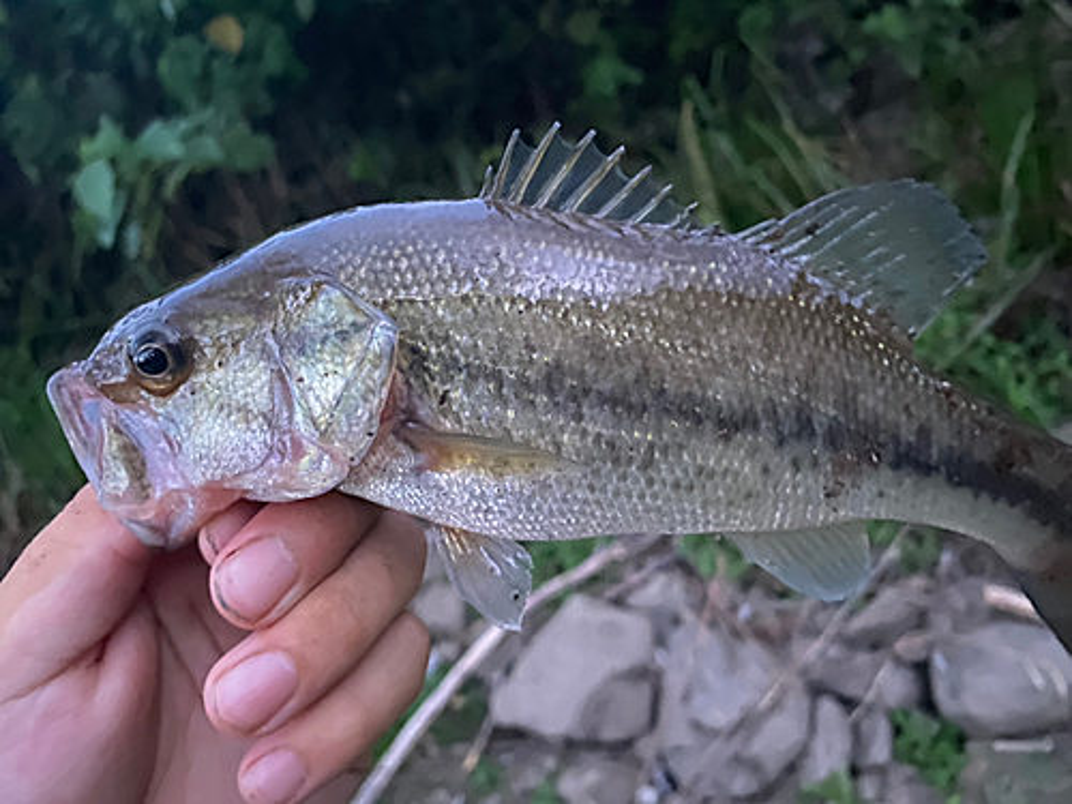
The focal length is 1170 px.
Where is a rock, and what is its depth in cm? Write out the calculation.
Position in the image: (582, 676)
Edge pixels: (496, 723), (652, 637)
Size in pixels = √((652 − 496)² + (723 − 637)²) = 178 px
Actual size ≈ 12.3 cm
Depth = focal length × actual size ÷ size in pixels = 1170 × 12.3 ÷ 178 = 80.8 cm
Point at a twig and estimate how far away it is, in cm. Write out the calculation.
Position in the image: (817, 642)
Edge pixels: (730, 736), (907, 526)
Size in pixels = √((907 − 730)² + (736 − 526)²) = 275 px
Actual size ≈ 18.5 cm
Depth = focal length × actual size ÷ size in pixels = 1170 × 18.5 ÷ 275 = 78.7 cm
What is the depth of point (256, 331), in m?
0.43
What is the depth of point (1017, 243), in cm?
88.6
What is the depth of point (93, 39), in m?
0.85
